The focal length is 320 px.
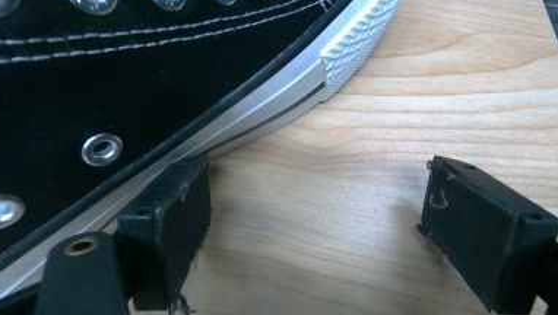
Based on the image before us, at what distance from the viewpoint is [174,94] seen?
0.257 feet

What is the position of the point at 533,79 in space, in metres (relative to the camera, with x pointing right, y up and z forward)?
(0.108, 0.033, 0.132)

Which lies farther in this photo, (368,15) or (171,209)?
(368,15)

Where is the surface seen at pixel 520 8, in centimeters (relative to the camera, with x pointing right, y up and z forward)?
(12.0, 7.4, 15.5)

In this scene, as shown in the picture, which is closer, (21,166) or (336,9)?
(21,166)

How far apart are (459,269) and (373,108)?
7.0cm

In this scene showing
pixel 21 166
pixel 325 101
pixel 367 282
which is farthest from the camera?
pixel 325 101

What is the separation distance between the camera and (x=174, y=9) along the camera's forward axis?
72mm

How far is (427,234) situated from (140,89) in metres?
0.091

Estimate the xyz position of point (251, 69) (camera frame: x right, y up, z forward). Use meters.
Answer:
(-0.008, 0.025, 0.090)

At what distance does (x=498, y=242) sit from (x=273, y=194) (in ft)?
0.218

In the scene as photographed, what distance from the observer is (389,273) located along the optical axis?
0.096 m

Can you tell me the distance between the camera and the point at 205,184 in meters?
0.085

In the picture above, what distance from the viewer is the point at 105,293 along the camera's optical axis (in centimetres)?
4.7

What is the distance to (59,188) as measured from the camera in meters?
0.070

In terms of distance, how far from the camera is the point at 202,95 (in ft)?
0.275

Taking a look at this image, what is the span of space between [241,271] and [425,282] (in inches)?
2.21

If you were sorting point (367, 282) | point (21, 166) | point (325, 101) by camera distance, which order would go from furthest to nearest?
1. point (325, 101)
2. point (367, 282)
3. point (21, 166)

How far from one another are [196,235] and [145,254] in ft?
0.061

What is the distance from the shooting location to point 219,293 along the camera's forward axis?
0.311 ft

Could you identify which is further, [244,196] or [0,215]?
[244,196]

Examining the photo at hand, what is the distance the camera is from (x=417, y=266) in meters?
0.097
